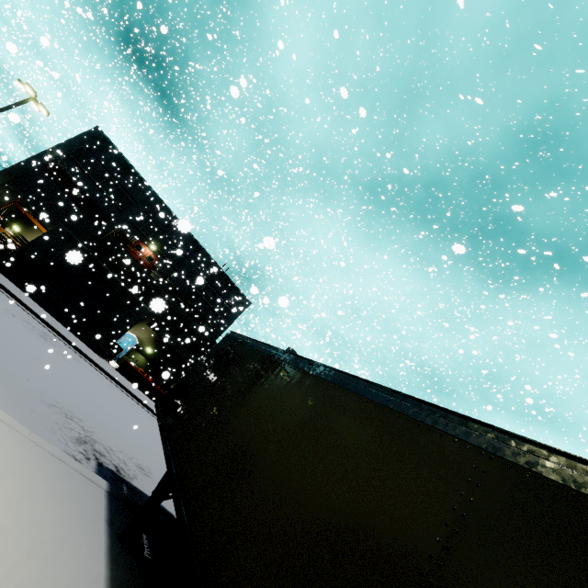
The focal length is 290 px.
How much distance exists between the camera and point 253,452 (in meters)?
4.06

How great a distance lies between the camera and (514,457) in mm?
2197

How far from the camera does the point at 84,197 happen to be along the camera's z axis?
96.5 feet

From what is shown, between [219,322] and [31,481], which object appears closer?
[31,481]

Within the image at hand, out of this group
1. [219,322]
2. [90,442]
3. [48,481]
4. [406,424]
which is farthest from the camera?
[219,322]

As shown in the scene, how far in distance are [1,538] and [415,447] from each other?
14.7 ft

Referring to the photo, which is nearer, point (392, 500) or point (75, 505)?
point (392, 500)

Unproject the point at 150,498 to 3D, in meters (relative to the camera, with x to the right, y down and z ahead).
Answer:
(-2.44, 3.47, 5.00)

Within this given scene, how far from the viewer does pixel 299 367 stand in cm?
502

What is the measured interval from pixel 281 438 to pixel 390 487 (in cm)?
169

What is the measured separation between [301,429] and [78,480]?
458 centimetres

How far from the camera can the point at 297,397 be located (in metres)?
4.41

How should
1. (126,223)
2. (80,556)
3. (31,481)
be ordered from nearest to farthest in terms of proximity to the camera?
(80,556) < (31,481) < (126,223)

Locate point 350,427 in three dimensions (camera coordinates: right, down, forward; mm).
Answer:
(647, 1530, 3365)

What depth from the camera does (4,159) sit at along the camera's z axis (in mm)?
10141

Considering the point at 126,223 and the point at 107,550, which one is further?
the point at 126,223

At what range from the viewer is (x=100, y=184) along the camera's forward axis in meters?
30.3

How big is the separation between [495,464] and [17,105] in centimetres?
3190

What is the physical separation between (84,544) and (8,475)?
1.43m

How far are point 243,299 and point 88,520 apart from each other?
3348cm

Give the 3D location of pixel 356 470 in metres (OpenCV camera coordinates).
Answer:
(0.61, 1.75, 2.91)

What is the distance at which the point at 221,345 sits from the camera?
27.7 ft

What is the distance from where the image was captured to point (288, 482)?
330cm
